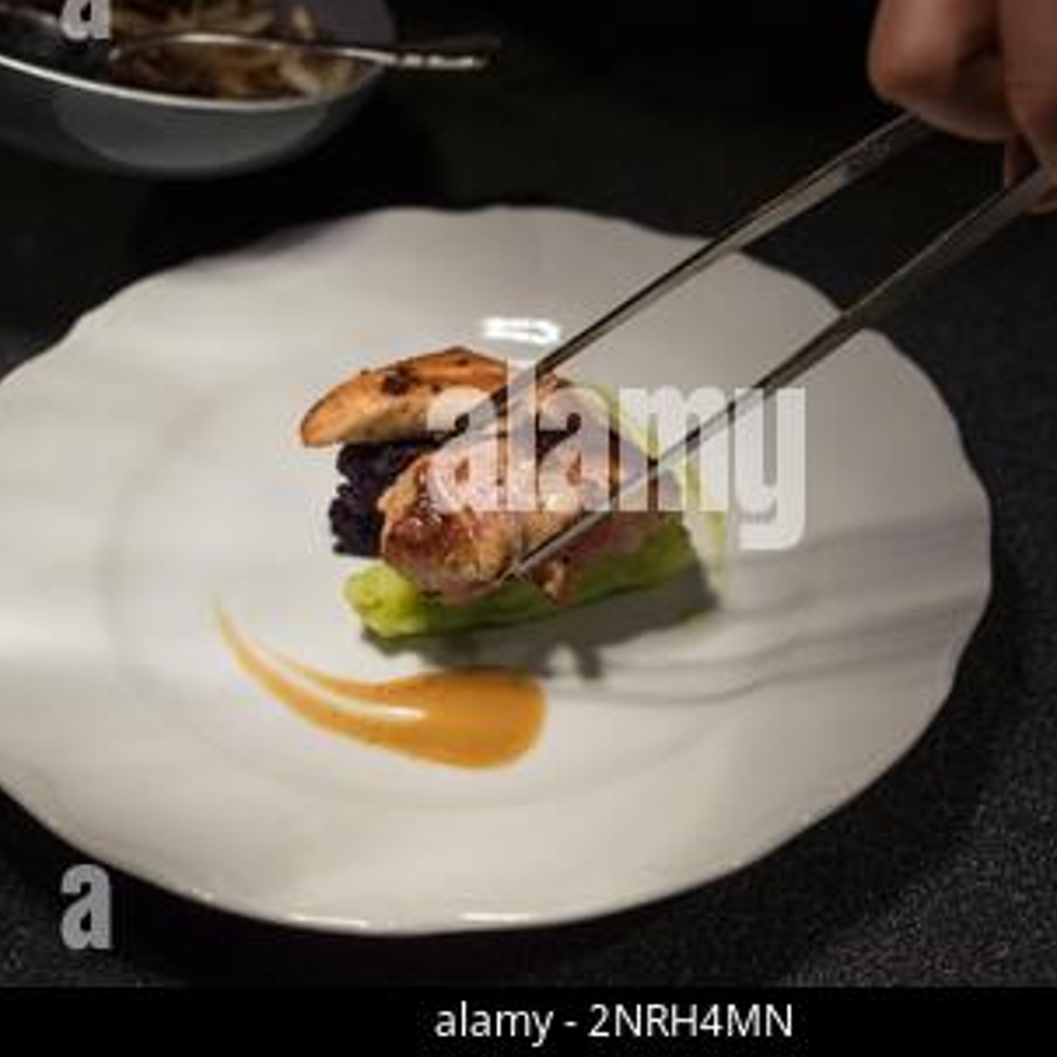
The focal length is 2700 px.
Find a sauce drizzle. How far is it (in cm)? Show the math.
Location: (407, 705)
Edges: (239, 666), (537, 733)
Size in pixels = sqrt((537 - 239)^2 + (733 - 666)^2) = 305 px
Physical size ≈ 7.6 cm
Distance = focal length * physical size / size in pixels = 2700 * 7.6 / 305 = 67.3 cm
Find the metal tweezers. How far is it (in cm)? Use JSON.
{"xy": [824, 337], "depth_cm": 63.3}
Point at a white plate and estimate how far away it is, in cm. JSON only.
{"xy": [246, 537], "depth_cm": 72.2}
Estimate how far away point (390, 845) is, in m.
0.634
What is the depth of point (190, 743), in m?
0.656
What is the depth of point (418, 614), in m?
0.699
